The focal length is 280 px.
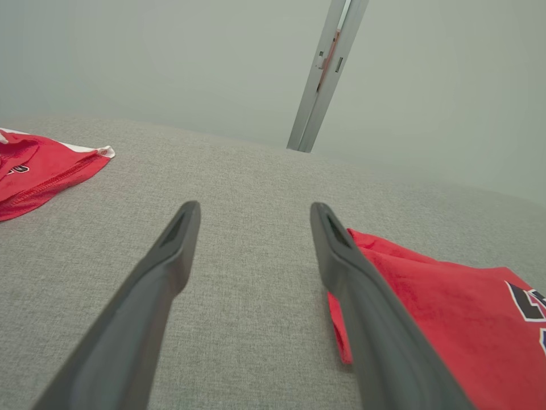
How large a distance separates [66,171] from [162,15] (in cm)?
51.7

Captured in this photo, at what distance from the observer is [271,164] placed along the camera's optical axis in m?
0.409

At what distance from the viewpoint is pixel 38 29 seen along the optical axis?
0.568 metres

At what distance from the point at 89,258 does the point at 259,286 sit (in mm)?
139

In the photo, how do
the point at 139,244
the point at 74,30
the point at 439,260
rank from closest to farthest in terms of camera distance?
the point at 139,244 < the point at 439,260 < the point at 74,30

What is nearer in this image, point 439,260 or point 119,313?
point 119,313

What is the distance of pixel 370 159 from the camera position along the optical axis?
853 mm

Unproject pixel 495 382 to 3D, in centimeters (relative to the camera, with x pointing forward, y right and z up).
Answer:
(20.2, 15.5, -12.4)

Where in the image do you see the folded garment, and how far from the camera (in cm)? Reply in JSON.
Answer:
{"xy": [451, 319], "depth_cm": 22.4}

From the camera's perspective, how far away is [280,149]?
0.490m

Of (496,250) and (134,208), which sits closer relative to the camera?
(134,208)

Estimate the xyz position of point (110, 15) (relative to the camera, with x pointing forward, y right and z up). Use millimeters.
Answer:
(570, -368, 432)

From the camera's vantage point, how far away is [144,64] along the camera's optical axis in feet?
2.096

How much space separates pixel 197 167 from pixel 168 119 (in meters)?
0.462

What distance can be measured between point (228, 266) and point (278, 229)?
7.4 cm

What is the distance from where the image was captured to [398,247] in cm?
28.4

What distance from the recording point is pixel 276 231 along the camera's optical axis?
0.941 feet

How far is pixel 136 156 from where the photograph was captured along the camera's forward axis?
1.096 ft
